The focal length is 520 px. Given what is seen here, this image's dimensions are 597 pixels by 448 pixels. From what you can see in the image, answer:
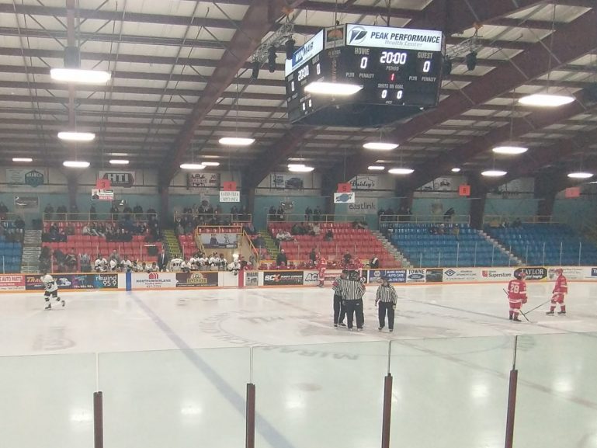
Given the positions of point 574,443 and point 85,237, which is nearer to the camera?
point 574,443

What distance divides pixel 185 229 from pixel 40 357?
24169 millimetres

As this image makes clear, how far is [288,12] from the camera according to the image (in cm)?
1090

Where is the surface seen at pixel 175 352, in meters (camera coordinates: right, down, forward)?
(-1.13, 1.18, 4.83)

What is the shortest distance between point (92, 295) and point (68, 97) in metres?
7.15

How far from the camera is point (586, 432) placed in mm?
5457

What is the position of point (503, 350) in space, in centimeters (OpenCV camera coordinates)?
(207, 128, 515)

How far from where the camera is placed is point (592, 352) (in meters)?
5.63

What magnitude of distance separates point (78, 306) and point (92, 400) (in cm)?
1302

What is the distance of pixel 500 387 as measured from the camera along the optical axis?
5316 millimetres

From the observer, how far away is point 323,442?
505 cm

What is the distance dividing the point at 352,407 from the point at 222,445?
4.23ft

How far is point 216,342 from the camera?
36.0 ft

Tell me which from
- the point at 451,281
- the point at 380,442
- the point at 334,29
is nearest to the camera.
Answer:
the point at 380,442

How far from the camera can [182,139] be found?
2303 centimetres

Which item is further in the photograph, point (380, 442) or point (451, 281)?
point (451, 281)

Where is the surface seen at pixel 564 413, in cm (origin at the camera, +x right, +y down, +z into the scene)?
(293, 208, 558)

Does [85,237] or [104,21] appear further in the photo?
[85,237]

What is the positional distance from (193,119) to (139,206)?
439 inches

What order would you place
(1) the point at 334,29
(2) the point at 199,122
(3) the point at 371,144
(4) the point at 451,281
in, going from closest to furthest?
(1) the point at 334,29 → (3) the point at 371,144 → (2) the point at 199,122 → (4) the point at 451,281

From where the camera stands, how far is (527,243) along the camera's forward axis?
30508 mm

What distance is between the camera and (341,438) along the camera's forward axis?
16.4ft

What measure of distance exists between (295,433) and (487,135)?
23.4 metres
